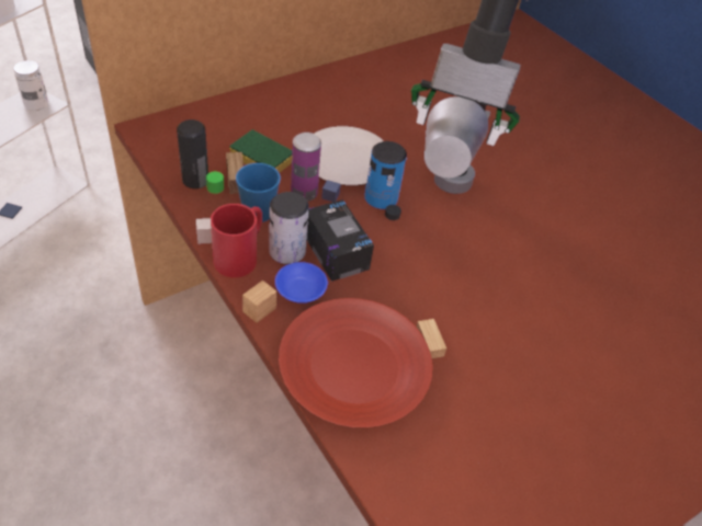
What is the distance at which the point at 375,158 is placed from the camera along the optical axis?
4.195 ft

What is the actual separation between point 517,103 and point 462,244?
507mm

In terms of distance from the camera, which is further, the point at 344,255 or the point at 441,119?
the point at 344,255

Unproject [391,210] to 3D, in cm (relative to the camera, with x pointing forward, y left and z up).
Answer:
(134.0, -7.7, 10.0)

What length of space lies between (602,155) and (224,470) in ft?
3.670

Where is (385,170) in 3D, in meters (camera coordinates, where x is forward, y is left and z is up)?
(1.284, -0.063, 0.171)

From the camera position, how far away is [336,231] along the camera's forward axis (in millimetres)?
1216

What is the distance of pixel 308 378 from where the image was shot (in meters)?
1.078

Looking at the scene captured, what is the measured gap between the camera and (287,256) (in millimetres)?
1223

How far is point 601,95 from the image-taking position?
170.2 cm

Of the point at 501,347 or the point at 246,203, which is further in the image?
the point at 246,203

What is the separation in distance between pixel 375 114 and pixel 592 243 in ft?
1.798

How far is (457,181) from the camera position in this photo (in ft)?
4.552

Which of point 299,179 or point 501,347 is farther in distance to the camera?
point 299,179

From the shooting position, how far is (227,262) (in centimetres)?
117.9

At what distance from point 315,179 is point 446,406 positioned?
498 mm

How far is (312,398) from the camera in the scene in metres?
1.047
